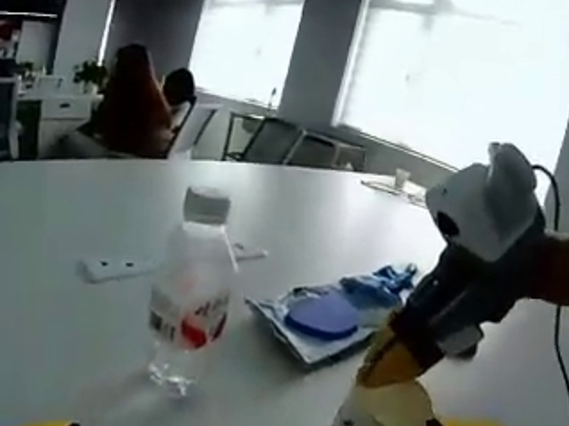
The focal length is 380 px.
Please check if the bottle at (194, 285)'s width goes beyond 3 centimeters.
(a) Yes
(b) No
a
